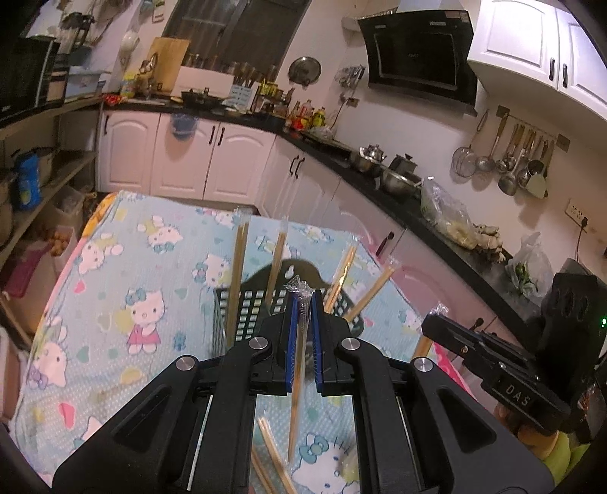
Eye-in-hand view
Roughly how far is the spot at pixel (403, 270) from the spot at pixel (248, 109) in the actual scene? 179.9cm or so.
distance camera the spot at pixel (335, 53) That's 168.1cm.
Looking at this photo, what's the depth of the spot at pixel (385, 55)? 111.2cm from the camera.
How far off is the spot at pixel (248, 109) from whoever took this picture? I'd estimate 174.2cm.
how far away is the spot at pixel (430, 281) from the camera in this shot The camera is 59.6cm from the spot at pixel (430, 281).
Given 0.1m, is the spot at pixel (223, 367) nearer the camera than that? Yes.
